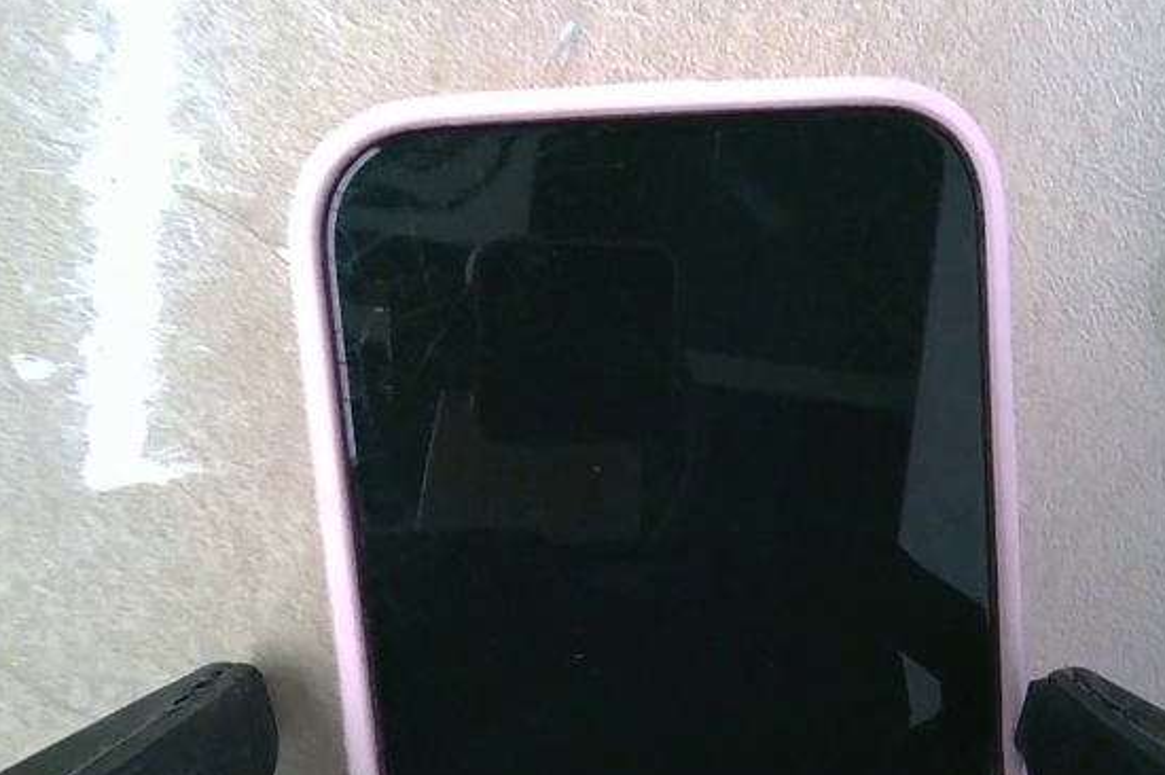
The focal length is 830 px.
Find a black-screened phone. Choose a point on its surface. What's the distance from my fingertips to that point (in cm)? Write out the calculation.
Where the fingertips would meet: pixel (643, 713), depth ≈ 9.6 cm
Black-screened phone: pixel (659, 557), depth ≈ 9.5 cm
Ahead = object depth - fingertip depth = 9.5 - 9.6 = -0.1 cm
Right of the fingertips ≈ 0.2 cm
Down from the fingertips ≈ -1.8 cm
Distance = √(ahead² + right² + down²) = √((-0.1)² + 0.2² + (-1.8)²) = 1.8 cm
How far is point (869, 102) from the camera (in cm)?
9.4
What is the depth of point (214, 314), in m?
0.092
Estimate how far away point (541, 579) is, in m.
0.094
